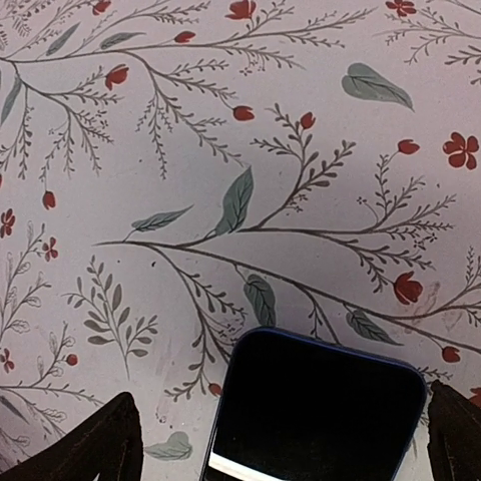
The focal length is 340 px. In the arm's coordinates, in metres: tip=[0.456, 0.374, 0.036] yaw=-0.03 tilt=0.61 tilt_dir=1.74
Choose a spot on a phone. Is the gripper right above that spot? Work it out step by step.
Phone: at (313, 410)
Going straight down, the gripper lands at: (291, 396)
Gap right in the image ≈ 0.008 m
Gap up in the image ≈ -0.006 m
Image right, in the arm's axes = (cos(yaw), sin(yaw)) = (cos(-0.03), sin(-0.03)) = (1.000, -0.030)
Image up, in the arm's axes = (-sin(yaw), cos(yaw)) = (0.030, 1.000)
Move = gap right × image right + gap up × image up = 0.008 × (1.000, -0.030) + (-0.006) × (0.030, 1.000) = (0.008, -0.006) m
Target = tip + move = (0.456, 0.374) + (0.008, -0.006) = (0.464, 0.368) m
Distance to move = √(0.008² + (-0.006)²) = 0.010 m
Lined up (within 0.02 m)? 0.010 < 0.02, so yes
